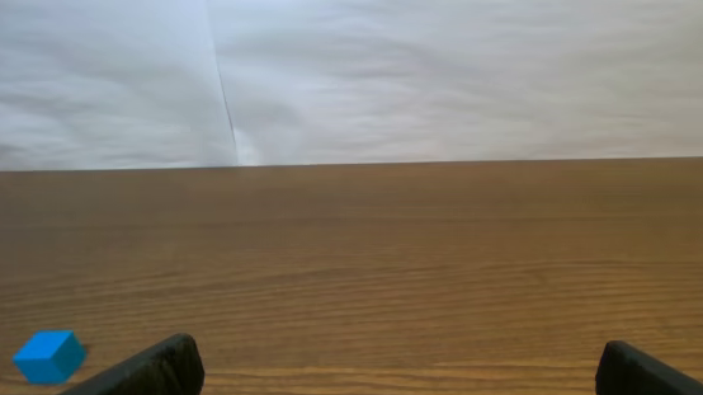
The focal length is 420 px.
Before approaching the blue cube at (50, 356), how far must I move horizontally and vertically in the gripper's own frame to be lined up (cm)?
Left 24.8 centimetres and down 14.1 centimetres.

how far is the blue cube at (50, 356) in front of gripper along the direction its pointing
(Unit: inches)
Roughly 5.4 inches.

